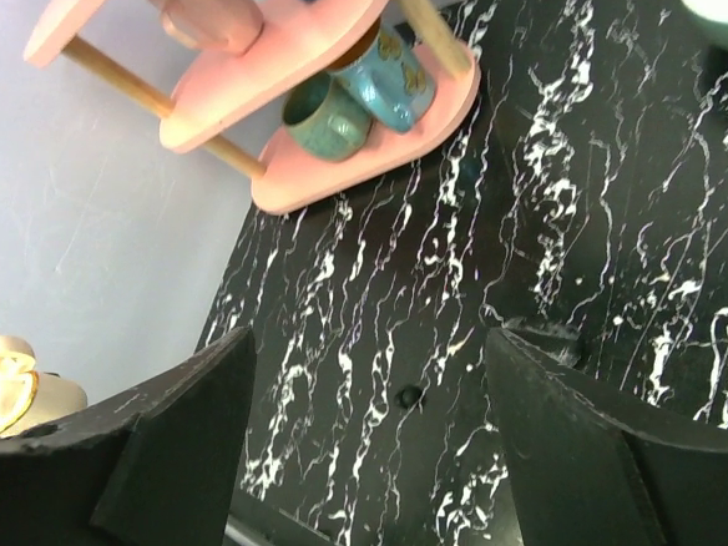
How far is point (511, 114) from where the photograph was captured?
1.787ft

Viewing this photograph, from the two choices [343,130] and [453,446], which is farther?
[343,130]

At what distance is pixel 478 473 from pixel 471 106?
412mm

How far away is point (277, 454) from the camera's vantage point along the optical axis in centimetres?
57.2

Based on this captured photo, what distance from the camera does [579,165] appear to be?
0.466 metres

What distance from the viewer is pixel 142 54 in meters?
0.728

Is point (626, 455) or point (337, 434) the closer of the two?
point (626, 455)

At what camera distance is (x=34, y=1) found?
0.630 meters

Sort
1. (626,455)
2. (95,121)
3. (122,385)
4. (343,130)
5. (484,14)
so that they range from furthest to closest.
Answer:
1. (122,385)
2. (95,121)
3. (484,14)
4. (343,130)
5. (626,455)

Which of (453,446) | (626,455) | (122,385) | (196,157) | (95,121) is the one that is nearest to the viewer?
(626,455)

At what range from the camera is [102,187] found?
2.300 ft

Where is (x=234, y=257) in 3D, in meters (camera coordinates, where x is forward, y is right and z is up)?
(0.797, -0.209, 0.025)

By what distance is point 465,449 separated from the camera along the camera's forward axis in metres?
0.430

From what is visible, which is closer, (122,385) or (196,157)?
(122,385)

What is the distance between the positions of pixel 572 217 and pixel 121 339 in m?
0.640

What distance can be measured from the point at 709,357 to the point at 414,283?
28.0 cm

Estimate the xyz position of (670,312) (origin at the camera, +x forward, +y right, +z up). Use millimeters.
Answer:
(368, 236, -30)

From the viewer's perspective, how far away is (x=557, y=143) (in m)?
0.491

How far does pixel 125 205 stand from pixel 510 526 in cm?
65.5

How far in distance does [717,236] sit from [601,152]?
132 mm

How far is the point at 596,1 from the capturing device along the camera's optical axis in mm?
529

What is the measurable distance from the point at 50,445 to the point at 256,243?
72.0cm

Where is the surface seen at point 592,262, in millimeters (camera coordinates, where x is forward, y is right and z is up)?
(422, 200, 9)
